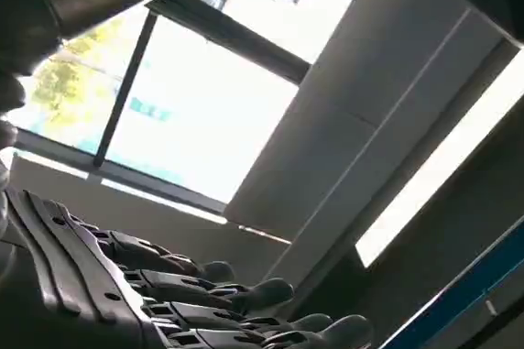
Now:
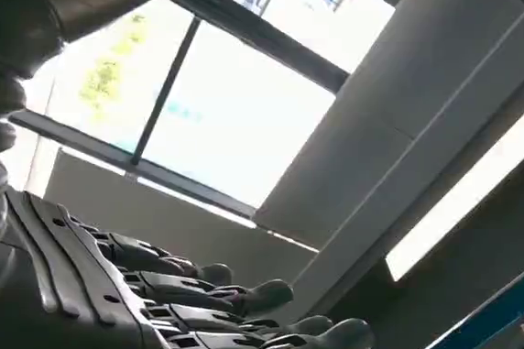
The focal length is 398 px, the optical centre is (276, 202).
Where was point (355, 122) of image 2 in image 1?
[320, 113]
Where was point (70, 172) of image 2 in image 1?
[29, 177]
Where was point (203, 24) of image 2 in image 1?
[160, 19]
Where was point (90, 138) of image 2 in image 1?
[48, 141]
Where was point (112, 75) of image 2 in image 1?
[70, 74]
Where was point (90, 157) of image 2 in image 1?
[49, 160]
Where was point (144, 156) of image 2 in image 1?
[107, 157]
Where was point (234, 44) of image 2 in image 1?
[195, 39]
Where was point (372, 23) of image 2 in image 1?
[331, 16]
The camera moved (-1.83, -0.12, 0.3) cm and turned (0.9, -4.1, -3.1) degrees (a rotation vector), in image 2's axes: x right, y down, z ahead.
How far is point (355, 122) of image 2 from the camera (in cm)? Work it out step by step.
In image 1: (320, 113)
Lens distortion: small
With the camera's turn undone = (320, 113) rotated by (-0.9, 4.1, 3.1) degrees = (354, 122)
Shift in x = 354 − 355 = -1 px, too small to triangulate
Depth ≈ 294.9 cm
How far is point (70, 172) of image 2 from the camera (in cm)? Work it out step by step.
In image 1: (29, 177)
Lens distortion: small
With the camera's turn undone = (29, 177) rotated by (-0.9, 4.1, 3.1) degrees = (69, 172)
Shift in x = 69 − 70 = -1 px, too small to triangulate
Depth ≈ 322.7 cm
